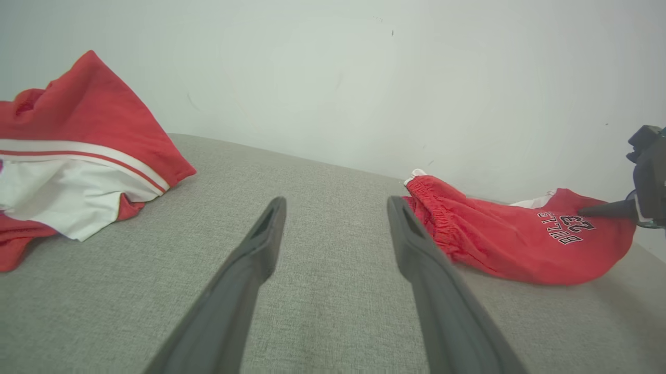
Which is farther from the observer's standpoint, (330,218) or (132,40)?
(132,40)

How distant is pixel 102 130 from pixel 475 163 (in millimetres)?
706

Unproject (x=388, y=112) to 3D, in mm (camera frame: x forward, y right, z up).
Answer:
(574, 127, 197)

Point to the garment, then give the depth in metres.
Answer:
(510, 244), 0.270 metres

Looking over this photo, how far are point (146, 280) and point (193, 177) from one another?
0.160 m

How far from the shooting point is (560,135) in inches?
23.27

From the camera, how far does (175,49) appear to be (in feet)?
1.686

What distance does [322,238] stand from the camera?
27.1 centimetres

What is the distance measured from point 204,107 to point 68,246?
17.68 inches

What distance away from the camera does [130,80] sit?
541 mm

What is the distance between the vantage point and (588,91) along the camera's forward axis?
1.782ft

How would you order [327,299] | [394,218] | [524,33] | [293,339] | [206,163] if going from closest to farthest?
[394,218] → [293,339] → [327,299] → [206,163] → [524,33]

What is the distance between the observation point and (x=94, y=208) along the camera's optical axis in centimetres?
22.3

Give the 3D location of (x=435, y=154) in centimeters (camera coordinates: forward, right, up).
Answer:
(62.0, 25.3, 10.9)

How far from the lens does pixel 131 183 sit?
24.3cm

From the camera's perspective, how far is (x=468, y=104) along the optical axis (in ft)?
1.846

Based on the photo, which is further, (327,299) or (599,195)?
(599,195)

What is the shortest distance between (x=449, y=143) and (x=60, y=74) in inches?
36.44
